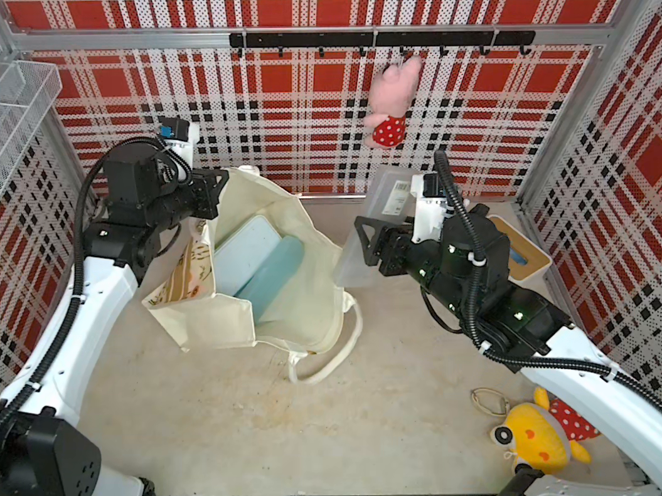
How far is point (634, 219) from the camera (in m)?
0.89
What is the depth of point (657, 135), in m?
0.83
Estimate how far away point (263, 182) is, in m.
0.78
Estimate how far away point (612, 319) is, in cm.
95.4
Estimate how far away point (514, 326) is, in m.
0.49
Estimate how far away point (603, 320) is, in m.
0.98
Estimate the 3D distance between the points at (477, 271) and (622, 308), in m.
0.65
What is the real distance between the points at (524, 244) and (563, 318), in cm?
62.8
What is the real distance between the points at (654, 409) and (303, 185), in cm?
95.9
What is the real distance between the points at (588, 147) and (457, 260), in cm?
74.7
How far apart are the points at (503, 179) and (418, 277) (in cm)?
78.1
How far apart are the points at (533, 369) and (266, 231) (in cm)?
60.0
